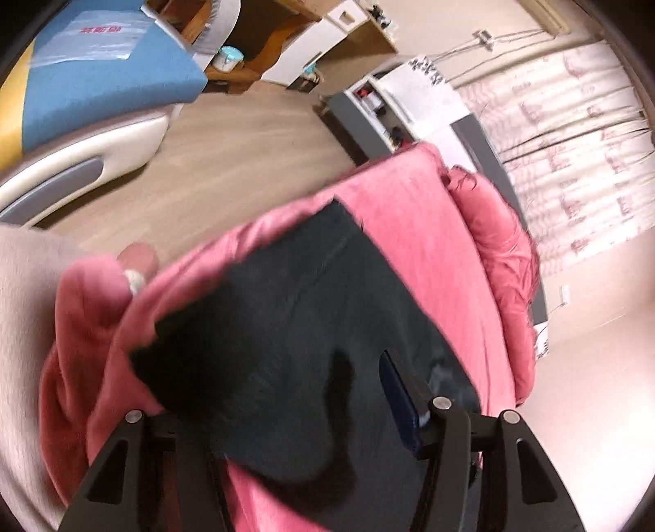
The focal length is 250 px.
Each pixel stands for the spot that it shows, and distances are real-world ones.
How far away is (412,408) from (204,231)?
0.673 m

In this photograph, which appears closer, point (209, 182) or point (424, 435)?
point (424, 435)

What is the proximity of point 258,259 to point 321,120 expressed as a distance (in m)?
1.681

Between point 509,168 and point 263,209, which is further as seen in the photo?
point 509,168

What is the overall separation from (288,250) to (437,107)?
184.0 cm

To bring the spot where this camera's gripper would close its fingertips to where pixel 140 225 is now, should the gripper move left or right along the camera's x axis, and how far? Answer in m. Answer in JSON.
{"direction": "left", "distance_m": 0.436}

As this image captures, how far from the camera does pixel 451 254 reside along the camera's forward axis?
506mm

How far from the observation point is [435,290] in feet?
1.150

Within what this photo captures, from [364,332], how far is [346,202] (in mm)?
157

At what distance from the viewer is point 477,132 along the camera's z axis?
123.6 centimetres

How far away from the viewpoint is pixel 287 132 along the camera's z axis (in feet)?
3.504

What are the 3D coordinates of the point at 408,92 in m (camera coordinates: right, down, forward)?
(0.598, -1.359, 1.305)

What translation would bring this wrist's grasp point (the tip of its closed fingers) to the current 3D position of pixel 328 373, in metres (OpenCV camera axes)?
(0.003, 0.010, -0.005)

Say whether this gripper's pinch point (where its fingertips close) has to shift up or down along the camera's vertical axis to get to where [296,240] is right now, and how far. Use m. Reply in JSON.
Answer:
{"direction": "up", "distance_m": 0.061}

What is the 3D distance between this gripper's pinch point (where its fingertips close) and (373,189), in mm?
268

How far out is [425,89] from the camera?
4.063 feet

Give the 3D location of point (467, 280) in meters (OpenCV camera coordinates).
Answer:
(0.361, -0.015, 0.561)

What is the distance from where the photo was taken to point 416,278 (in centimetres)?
31.0

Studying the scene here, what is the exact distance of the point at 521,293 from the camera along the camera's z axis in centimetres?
102.9

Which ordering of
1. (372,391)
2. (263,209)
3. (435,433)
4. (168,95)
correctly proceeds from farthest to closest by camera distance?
(263,209) > (168,95) > (372,391) > (435,433)

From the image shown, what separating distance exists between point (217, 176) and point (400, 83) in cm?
151.2

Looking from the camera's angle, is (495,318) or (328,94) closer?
(495,318)

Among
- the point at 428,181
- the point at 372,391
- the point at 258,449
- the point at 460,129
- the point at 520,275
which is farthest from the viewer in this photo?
the point at 460,129

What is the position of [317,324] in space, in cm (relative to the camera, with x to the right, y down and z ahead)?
(-0.3, 2.0, 13.1)

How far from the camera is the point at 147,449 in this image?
4.9cm

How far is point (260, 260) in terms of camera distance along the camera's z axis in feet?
0.393
